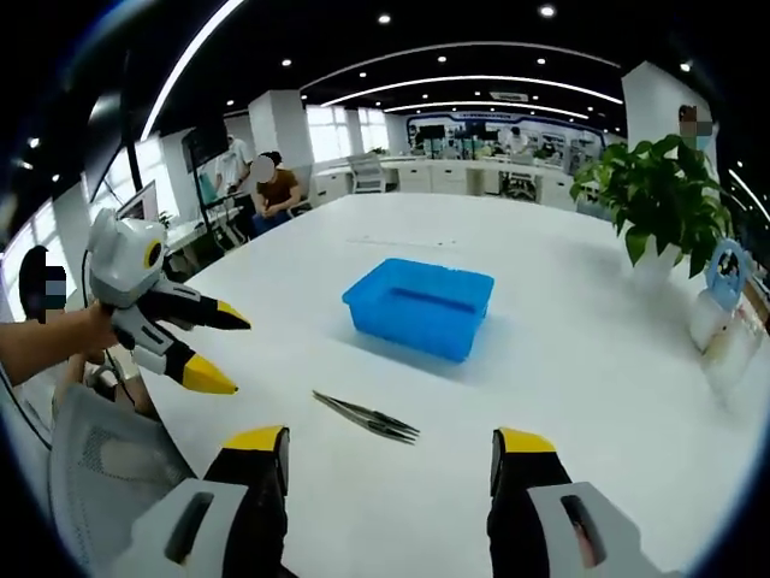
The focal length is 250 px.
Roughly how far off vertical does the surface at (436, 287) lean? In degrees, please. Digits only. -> 11
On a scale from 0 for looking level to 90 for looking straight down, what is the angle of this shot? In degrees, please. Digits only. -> 32
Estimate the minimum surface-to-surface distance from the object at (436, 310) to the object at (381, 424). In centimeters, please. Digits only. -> 8.7
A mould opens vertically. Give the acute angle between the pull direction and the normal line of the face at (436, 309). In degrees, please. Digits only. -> 3
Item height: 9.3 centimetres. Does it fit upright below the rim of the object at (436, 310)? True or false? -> false
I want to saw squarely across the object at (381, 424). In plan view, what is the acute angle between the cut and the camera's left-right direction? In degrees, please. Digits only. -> 55
